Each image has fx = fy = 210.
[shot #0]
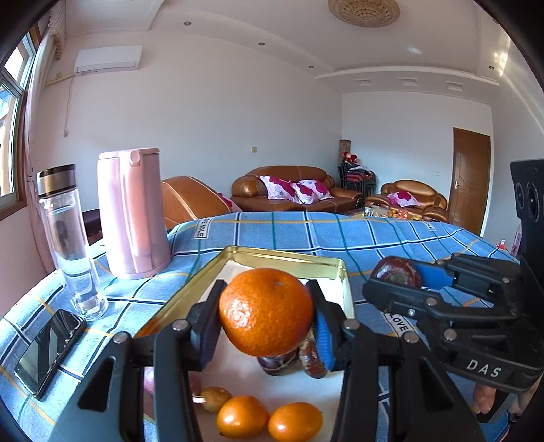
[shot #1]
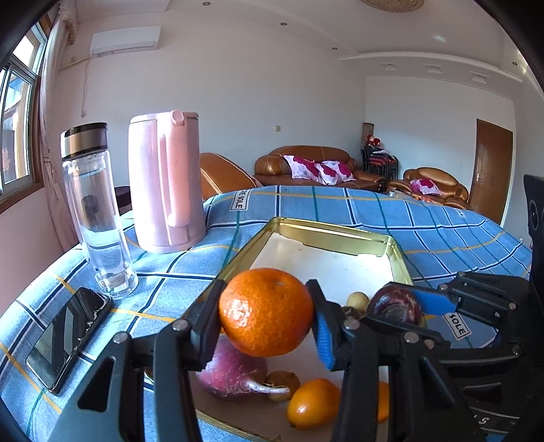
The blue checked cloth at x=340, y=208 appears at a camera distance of 0.4 meters.
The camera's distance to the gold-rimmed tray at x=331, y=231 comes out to 0.3 meters.
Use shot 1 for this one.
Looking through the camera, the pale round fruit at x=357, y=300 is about 0.2 meters away.
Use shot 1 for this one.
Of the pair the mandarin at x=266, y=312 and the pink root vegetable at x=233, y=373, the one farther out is the pink root vegetable.
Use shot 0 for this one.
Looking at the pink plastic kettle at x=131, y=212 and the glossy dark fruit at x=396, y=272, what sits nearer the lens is the glossy dark fruit.
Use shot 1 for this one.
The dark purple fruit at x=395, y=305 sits 0.1 meters from the camera.
